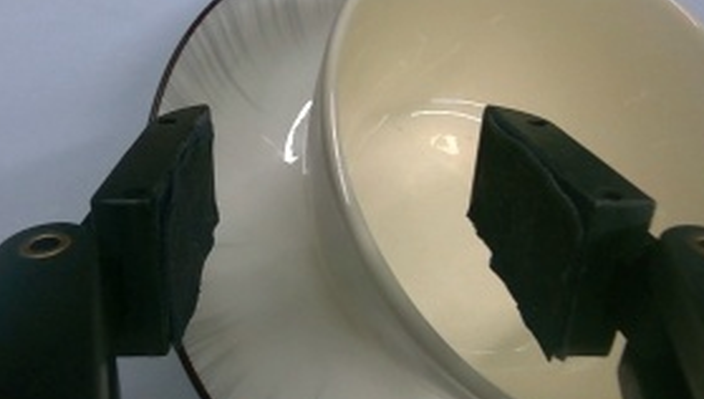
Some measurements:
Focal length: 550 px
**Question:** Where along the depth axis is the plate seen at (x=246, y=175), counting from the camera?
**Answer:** 15.8 cm from the camera.

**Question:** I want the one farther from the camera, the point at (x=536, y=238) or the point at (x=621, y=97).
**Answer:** The farther one is the point at (x=621, y=97).

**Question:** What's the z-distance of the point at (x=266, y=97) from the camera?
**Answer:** Estimated at 16.7 cm.

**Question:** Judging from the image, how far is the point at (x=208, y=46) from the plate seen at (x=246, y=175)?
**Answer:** About 3.8 cm, straight-line.

